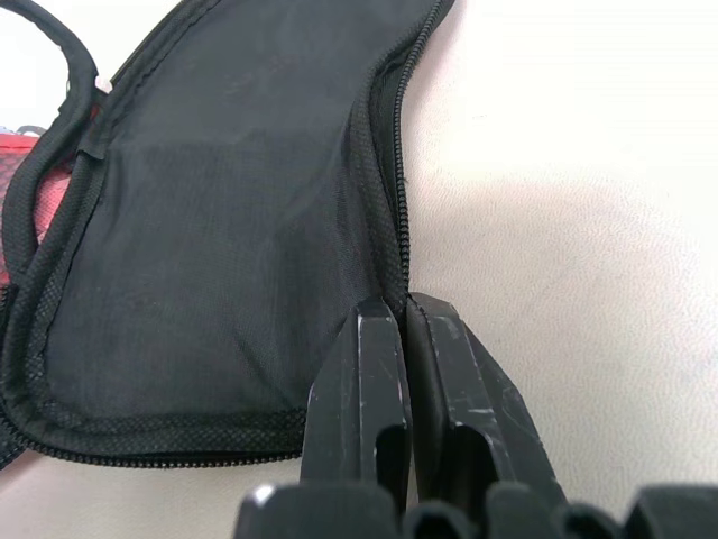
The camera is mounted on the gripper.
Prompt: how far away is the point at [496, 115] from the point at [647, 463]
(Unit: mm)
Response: 96 mm

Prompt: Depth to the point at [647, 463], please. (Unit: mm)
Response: 81 mm

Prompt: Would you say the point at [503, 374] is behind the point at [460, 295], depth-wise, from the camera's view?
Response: no

